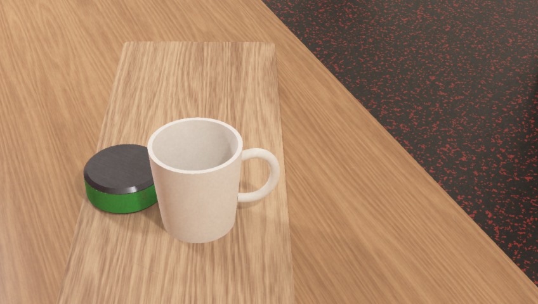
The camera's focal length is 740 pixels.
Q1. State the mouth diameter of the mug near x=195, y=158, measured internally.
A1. 8.3cm

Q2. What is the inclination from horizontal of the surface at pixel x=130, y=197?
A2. 90 degrees

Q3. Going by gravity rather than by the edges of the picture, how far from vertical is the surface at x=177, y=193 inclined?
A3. 5 degrees

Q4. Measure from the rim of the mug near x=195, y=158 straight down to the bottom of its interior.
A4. 9.0cm

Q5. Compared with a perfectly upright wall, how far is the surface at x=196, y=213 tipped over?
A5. 5 degrees

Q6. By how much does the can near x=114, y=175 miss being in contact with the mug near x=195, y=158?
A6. 0.9cm

